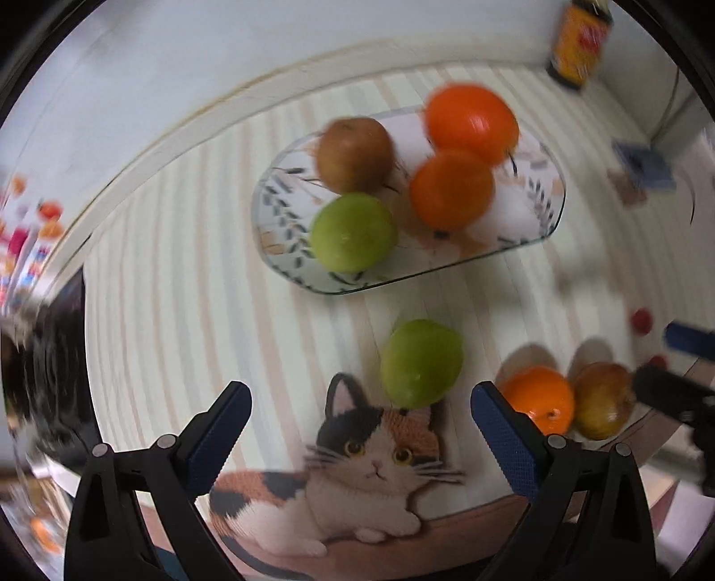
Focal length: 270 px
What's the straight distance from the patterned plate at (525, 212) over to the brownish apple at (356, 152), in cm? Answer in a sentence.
My estimate is 15.1 cm.
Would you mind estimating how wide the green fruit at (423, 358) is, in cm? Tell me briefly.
roughly 5.1 cm
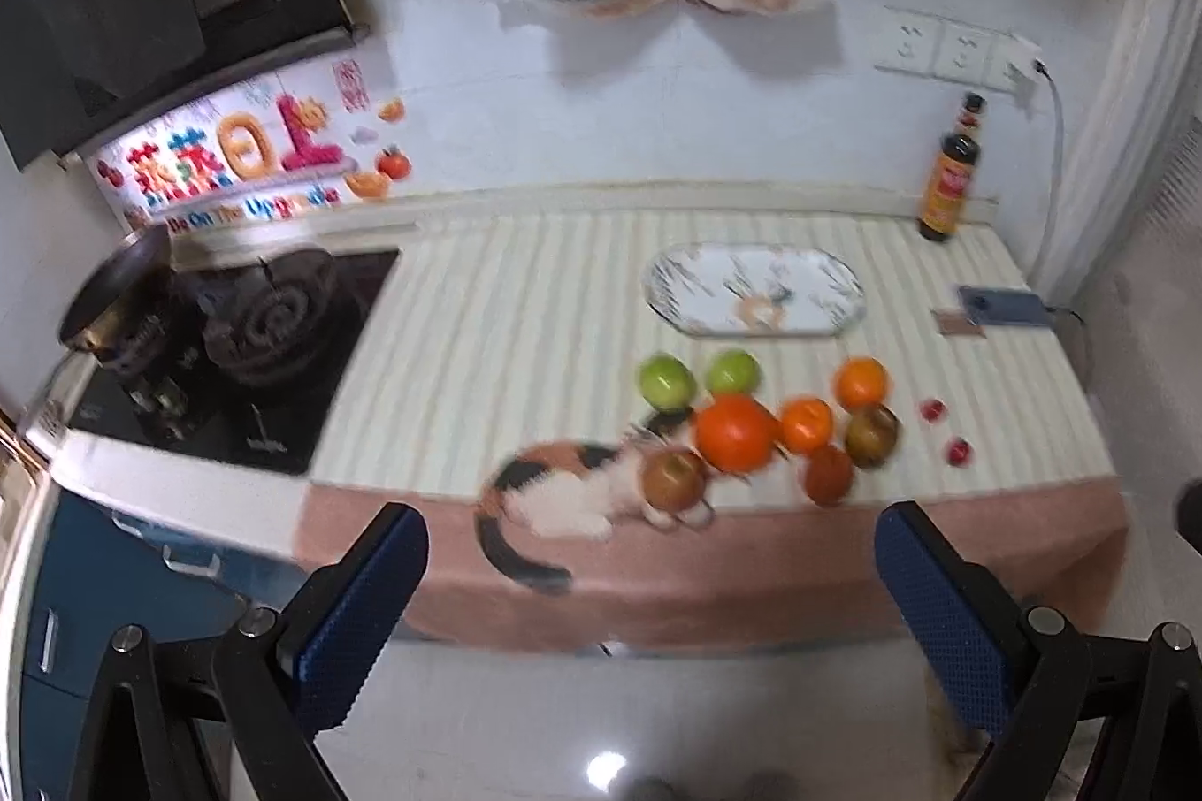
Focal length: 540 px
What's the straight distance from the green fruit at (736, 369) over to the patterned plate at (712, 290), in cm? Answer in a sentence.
My estimate is 15.3 cm.
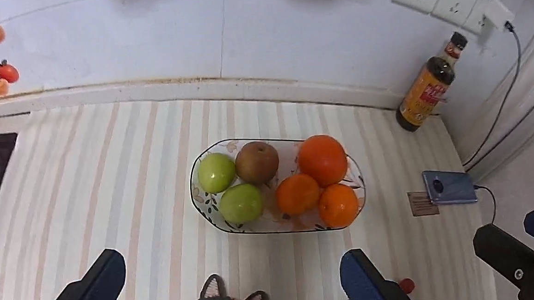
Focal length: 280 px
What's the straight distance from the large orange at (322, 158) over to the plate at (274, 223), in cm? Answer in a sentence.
My estimate is 11.6 cm.
